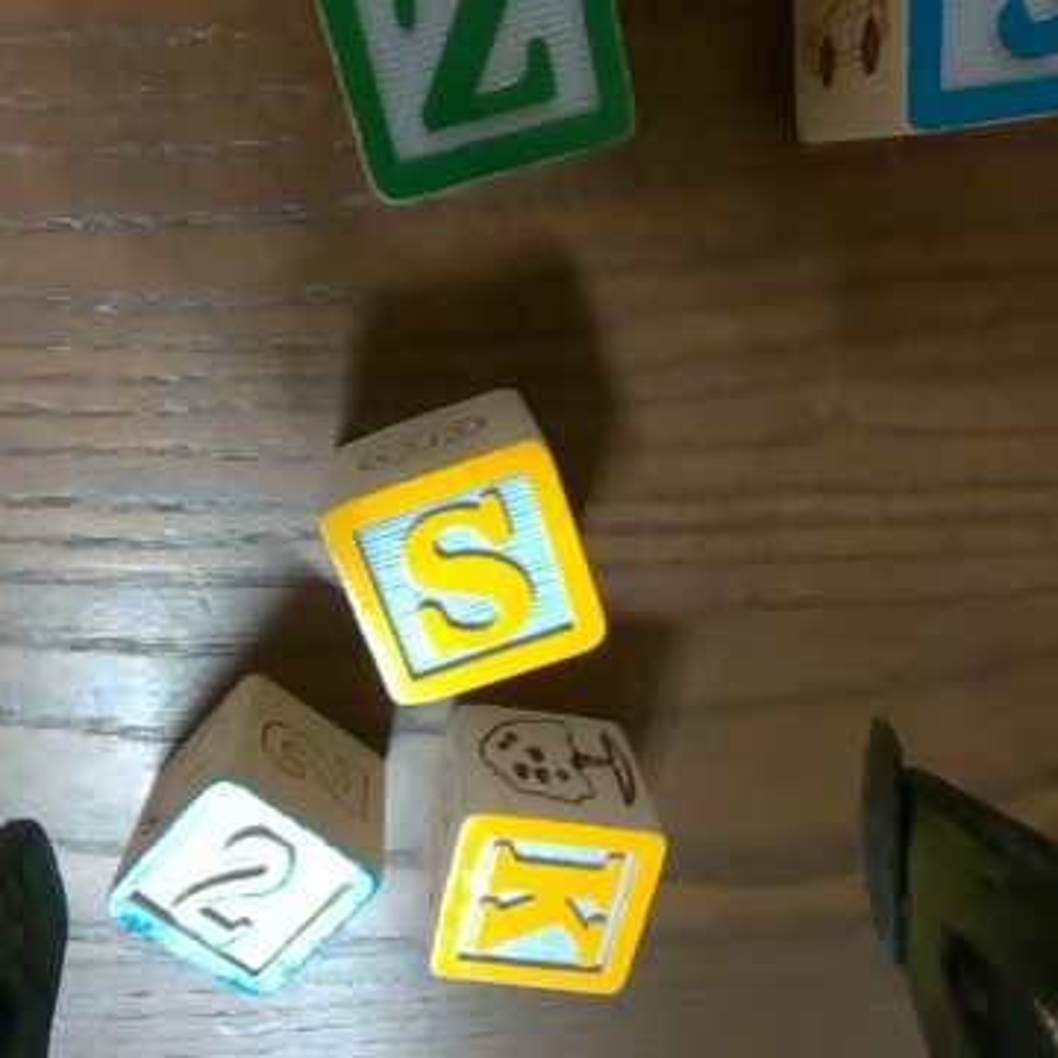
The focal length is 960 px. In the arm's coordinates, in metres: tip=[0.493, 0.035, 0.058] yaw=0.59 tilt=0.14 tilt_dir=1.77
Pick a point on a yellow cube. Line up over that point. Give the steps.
Yellow cube: pixel (451, 527)
Where the gripper would land: (424, 711)
Error right in the picture ≈ 0.004 m
Error up in the picture ≈ 0.025 m
Picture right, in the arm's axes = (cos(yaw), sin(yaw)) = (cos(0.59), sin(0.59)) = (0.831, 0.556)
Picture up, in the arm's axes = (-sin(yaw), cos(yaw)) = (-0.556, 0.831)
Move = error right × picture right + error up × picture up = 0.004 × (0.831, 0.556) + 0.025 × (-0.556, 0.831) = (-0.011, 0.023) m
Target = tip + move = (0.493, 0.035) + (-0.011, 0.023) = (0.482, 0.058) m
Distance to move = √((-0.011)² + 0.023²) = 0.025 m
Lined up before the move (within 0.02 m)? 0.025 ≥ 0.02, so no
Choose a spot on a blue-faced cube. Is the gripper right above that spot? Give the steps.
Blue-faced cube: pixel (912, 63)
Where the gripper would land: (424, 711)
Error right in the picture ≈ 0.053 m
Error up in the picture ≈ 0.079 m
Picture right, in the arm's axes = (cos(yaw), sin(yaw)) = (cos(0.59), sin(0.59)) = (0.831, 0.556)
Picture up, in the arm's axes = (-sin(yaw), cos(yaw)) = (-0.556, 0.831)
Move = error right × picture right + error up × picture up = 0.053 × (0.831, 0.556) + 0.079 × (-0.556, 0.831) = (0.000, 0.095) m
Target = tip + move = (0.493, 0.035) + (0.000, 0.095) = (0.493, 0.130) m
Distance to move = √(0.000² + 0.095²) = 0.095 m
Lined up (within 0.02 m)? 0.095 ≥ 0.02, so no
